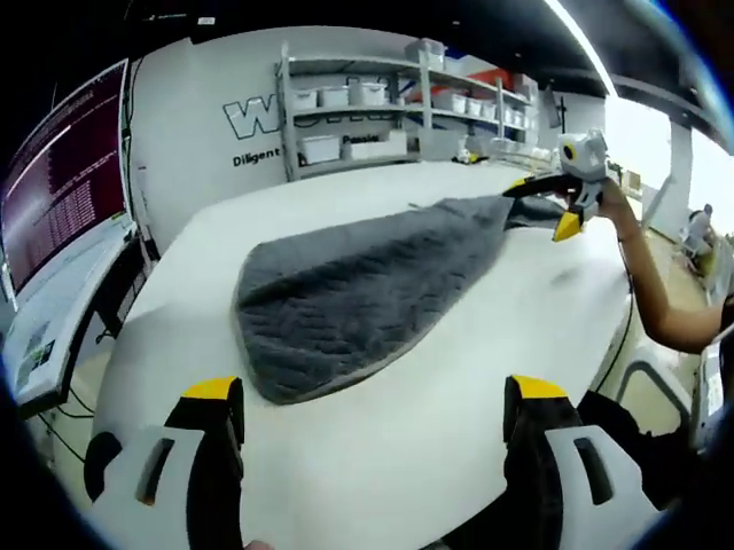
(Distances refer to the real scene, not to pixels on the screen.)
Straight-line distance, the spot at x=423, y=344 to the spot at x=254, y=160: 2.715m.
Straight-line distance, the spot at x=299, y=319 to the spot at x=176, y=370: 0.148m.
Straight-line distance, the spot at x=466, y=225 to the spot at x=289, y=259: 0.291m.
